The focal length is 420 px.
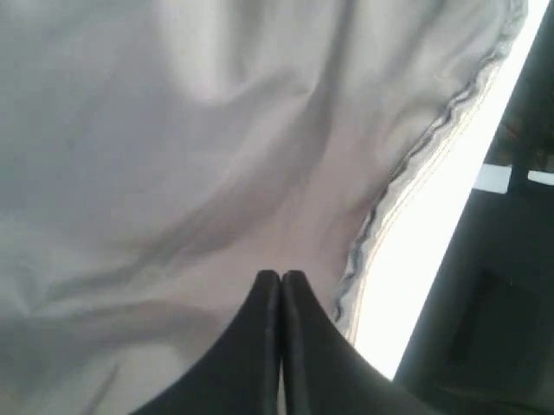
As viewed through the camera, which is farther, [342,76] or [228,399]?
[342,76]

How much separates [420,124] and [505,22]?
0.09 meters

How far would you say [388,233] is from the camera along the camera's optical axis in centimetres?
24.3

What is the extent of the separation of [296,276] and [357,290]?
13.6 centimetres

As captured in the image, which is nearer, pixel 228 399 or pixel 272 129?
pixel 228 399

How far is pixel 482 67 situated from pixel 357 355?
0.24 metres

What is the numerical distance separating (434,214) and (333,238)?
0.201ft

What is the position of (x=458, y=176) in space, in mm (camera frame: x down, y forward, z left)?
(-7, 258, -110)

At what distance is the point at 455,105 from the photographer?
26.0cm

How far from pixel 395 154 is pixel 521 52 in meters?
0.10

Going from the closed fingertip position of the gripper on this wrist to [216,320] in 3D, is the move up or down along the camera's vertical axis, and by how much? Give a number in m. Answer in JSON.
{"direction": "down", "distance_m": 0.040}

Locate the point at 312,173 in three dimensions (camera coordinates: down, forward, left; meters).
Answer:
(-0.009, 0.251, -0.022)

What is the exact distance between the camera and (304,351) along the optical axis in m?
0.08

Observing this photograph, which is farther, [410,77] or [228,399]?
[410,77]

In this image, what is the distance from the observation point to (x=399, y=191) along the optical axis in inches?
9.72

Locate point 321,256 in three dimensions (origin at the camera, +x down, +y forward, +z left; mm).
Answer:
(40, 249, -27)

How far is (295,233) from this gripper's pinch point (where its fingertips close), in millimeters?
130

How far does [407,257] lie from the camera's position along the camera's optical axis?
24.7 cm

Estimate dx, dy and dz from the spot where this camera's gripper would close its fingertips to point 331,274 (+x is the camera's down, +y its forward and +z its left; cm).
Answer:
(1.8, 12.8, -3.1)

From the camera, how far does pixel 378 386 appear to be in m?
0.07

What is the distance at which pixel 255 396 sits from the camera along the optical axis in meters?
0.06

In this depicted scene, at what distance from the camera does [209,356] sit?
76 mm

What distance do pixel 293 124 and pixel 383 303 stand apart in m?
0.11

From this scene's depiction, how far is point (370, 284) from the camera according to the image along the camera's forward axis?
0.784 feet

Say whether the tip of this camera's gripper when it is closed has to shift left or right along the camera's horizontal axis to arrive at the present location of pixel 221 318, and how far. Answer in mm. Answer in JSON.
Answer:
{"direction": "left", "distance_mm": 31}
